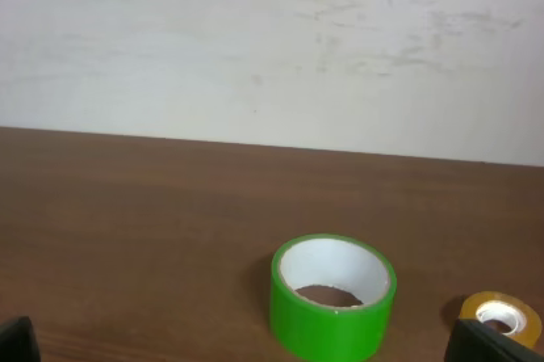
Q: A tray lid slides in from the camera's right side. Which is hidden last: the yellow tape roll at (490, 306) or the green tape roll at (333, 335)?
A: the green tape roll
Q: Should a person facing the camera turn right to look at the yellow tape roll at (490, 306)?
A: no
